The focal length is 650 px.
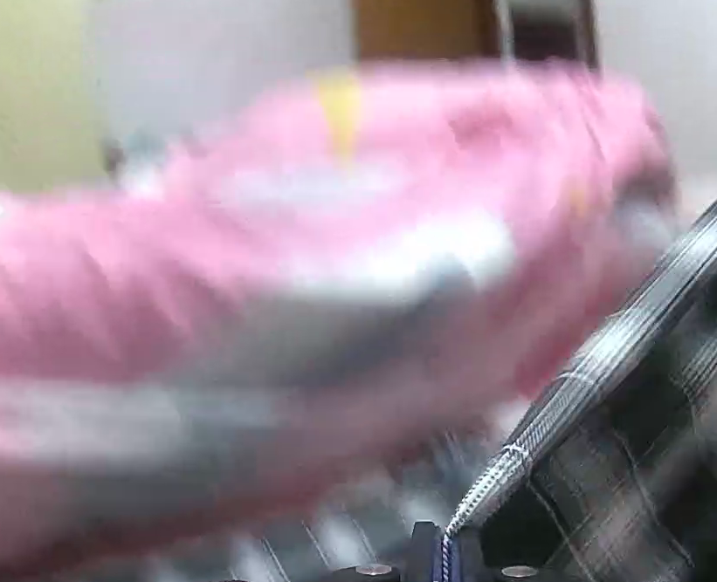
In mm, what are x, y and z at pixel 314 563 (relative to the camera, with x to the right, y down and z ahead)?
(-32, 179, 409)

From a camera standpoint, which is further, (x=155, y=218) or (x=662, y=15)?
(x=662, y=15)

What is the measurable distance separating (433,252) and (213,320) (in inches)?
8.22

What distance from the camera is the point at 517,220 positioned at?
622 mm

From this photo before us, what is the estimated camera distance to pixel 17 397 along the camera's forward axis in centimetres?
37.7

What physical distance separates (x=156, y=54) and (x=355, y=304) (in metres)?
2.256

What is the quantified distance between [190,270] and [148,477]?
5.45 inches

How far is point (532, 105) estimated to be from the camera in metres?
0.821

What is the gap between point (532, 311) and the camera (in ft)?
2.126

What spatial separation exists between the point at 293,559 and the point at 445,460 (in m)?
0.172

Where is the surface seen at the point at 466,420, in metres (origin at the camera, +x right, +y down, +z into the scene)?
(0.097, 0.116, 0.577)

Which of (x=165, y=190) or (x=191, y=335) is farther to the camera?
(x=165, y=190)

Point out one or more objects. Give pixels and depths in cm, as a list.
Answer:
- pink blanket [236,268]: 44.1 cm

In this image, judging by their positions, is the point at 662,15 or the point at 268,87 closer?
the point at 662,15

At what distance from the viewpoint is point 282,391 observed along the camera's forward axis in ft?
1.482

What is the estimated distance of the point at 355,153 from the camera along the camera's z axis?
665mm

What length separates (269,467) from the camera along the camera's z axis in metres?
0.453

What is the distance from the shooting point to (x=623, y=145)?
89.8 cm
